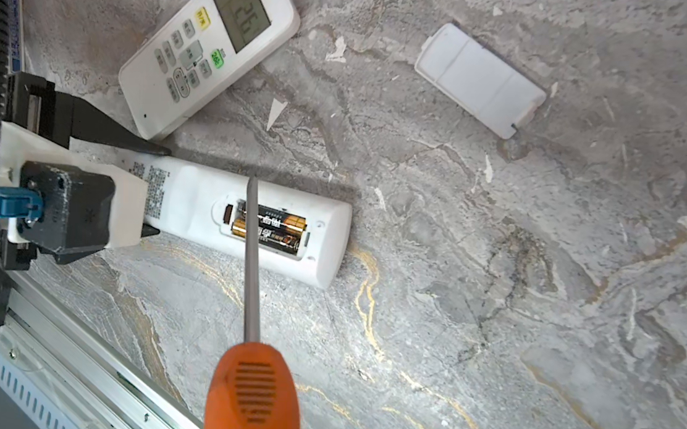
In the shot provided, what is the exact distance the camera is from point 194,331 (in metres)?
0.290

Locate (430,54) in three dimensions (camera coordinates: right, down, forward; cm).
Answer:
(4.1, -7.7, 23.8)

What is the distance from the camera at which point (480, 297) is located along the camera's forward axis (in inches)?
9.45

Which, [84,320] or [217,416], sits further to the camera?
[84,320]

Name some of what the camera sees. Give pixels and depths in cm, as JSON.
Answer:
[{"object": "display", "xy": [243, 10], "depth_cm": 24.9}, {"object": "small white cover", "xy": [481, 79], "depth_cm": 23.2}, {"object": "orange-handled screwdriver", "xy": [252, 400], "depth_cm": 8.5}]

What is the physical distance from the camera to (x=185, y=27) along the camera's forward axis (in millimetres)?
260

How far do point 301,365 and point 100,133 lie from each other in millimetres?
186

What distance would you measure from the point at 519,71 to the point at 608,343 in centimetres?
13.0

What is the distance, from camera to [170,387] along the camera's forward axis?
0.300m

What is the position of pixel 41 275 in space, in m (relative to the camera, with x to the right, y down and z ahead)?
(-0.282, 0.053, 0.334)

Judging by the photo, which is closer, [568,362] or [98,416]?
[568,362]

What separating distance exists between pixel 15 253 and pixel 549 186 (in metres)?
0.281

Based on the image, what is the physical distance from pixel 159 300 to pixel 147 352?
46 millimetres

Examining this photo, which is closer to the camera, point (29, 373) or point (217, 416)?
point (217, 416)

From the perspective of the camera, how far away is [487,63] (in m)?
0.231

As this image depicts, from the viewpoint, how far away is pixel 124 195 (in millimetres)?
169

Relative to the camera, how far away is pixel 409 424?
0.253m

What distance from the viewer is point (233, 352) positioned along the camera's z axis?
9.3 cm
